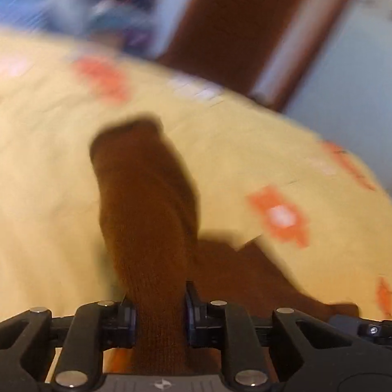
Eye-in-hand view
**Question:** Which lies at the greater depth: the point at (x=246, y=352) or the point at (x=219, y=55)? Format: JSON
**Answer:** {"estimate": "point at (x=219, y=55)"}

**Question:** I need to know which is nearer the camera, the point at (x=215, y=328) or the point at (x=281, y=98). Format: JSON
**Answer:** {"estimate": "point at (x=215, y=328)"}

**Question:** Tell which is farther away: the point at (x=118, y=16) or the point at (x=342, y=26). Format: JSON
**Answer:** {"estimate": "point at (x=118, y=16)"}

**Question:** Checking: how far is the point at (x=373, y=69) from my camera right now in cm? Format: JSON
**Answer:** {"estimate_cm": 102.8}

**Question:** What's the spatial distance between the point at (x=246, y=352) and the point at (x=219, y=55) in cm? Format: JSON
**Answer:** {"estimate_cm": 258.0}

